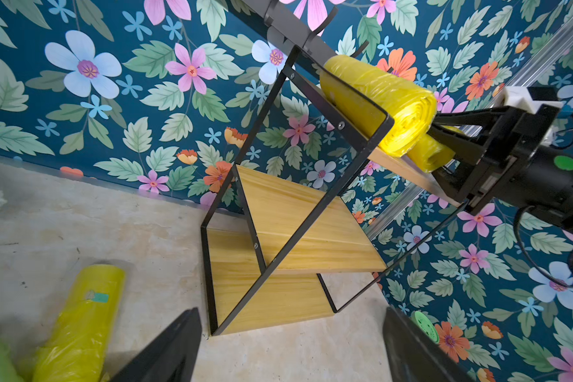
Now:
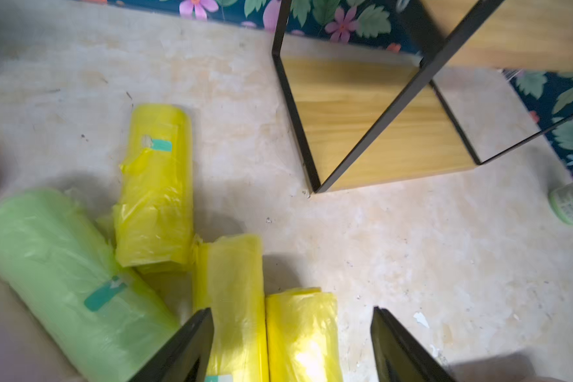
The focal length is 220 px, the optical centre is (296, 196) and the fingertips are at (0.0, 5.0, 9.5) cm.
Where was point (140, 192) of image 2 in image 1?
[72, 336]
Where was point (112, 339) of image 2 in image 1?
out of view
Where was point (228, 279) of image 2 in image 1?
out of view
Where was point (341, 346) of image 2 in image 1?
out of view
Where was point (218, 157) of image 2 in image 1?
[139, 304]
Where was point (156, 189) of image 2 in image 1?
[86, 333]
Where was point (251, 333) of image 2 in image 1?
out of view
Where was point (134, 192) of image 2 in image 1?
[67, 336]
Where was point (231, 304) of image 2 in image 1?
out of view
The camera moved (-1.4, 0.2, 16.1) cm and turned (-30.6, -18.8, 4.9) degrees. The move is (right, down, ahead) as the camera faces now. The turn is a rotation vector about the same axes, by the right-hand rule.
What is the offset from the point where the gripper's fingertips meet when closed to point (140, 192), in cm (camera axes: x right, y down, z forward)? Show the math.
Same point in image 1: (72, 336)
Lens distortion: small
With the camera's turn undone = (72, 336) rotated by (30.6, 18.8, -4.9) degrees = (209, 200)
Shift in x = 209 - 140 = 69 px
Pixels from centre = 209 - 296 = -87 px
Depth = (focal length * move right - pixels from centre * move ahead) / shift = (220 * (-1.4) - (-87) * 16.1) / 69 = (-308 - (-1400.7)) / 69 = 1092.7 / 69 = 15.8 cm
Right of the camera = (x - centre x) * depth / focal length = (140 - 296) * 15.8 / 220 = -11.2 cm
Down from the camera = (y - centre y) * depth / focal length = (192 - 196) * 15.8 / 220 = -0.3 cm
From the fingertips = (right, down, depth) - fingertips = (-11.2, -0.3, 15.8) - (0.0, 5.0, 9.5) = (-11.2, -5.3, 6.3) cm
Would the fingertips close on that exact spot? no
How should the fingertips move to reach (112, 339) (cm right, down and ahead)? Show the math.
Same point in image 1: out of view, so can't triangulate
Estimated depth ≈ 13.1 cm
Right of the camera ≈ -11.0 cm
Down from the camera ≈ 8.0 cm
From the fingertips = (right, down, depth) - fingertips = (-11.0, 8.0, 13.1) - (0.0, 5.0, 9.5) = (-11.0, 3.0, 3.6) cm
Would the fingertips close on that exact spot? no
